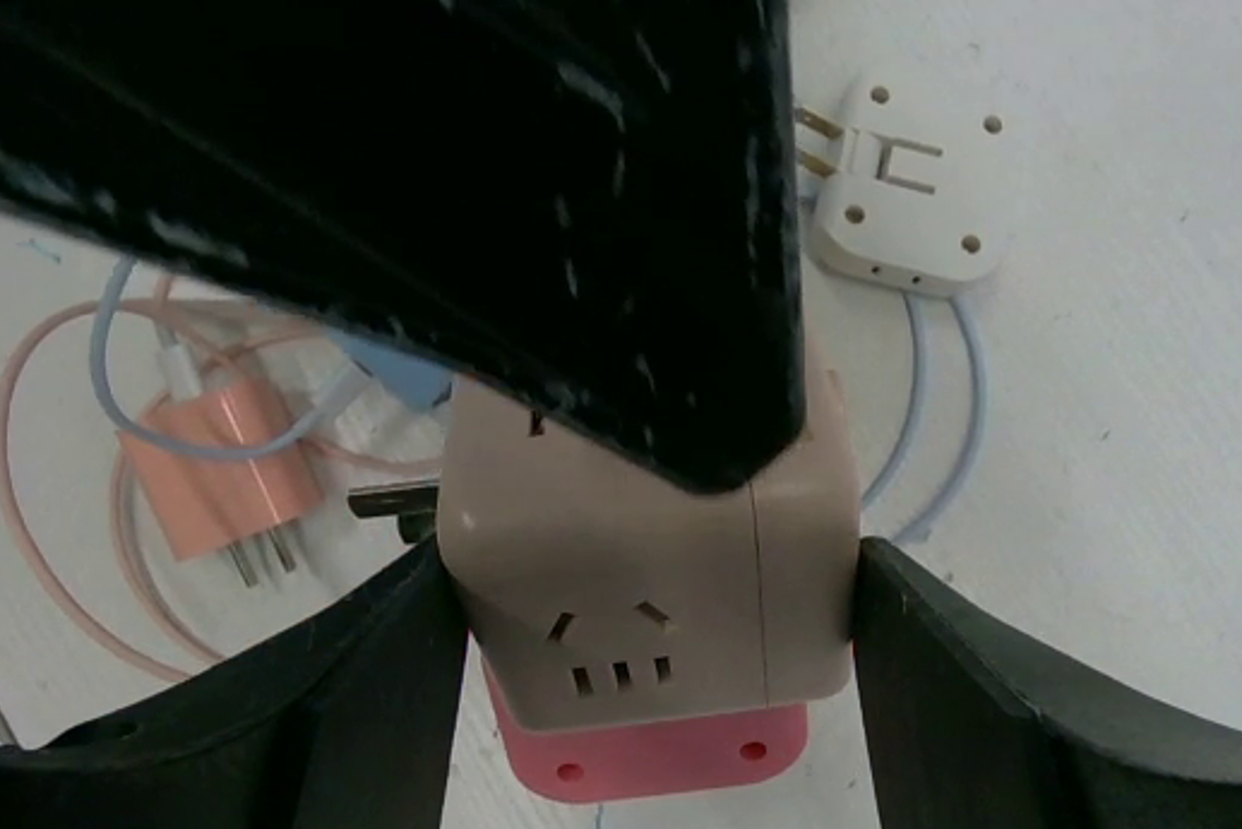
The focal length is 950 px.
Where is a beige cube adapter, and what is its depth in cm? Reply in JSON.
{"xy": [628, 597], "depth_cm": 13.0}
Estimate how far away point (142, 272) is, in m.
0.27
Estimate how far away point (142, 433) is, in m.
0.26
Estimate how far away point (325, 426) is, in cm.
29.6
